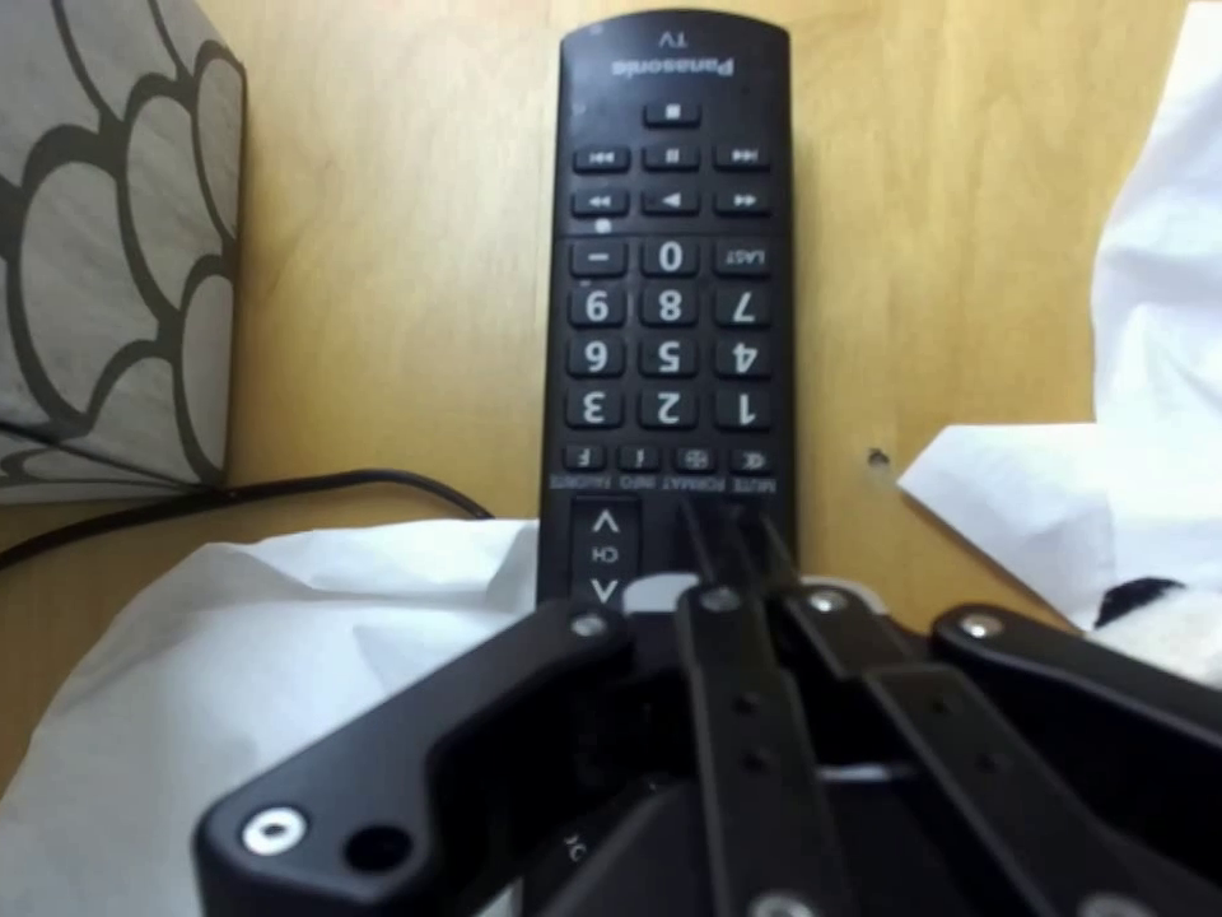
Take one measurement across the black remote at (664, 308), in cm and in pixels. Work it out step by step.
Physical size ≈ 4.9 cm
Edge pixels: (551, 308), (792, 308)
Size in the image = 792 - 551 = 241 px
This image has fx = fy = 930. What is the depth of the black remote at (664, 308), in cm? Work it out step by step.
Distance = focal length × physical size / size in the image = 930 × 4.9 / 241 = 18.9 cm
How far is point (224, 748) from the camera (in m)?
0.182
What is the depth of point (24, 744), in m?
0.208
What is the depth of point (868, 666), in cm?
10.8
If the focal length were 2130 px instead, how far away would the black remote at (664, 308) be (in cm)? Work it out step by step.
Distance = focal length × physical size / size in the image = 2130 × 4.9 / 241 = 43.3 cm
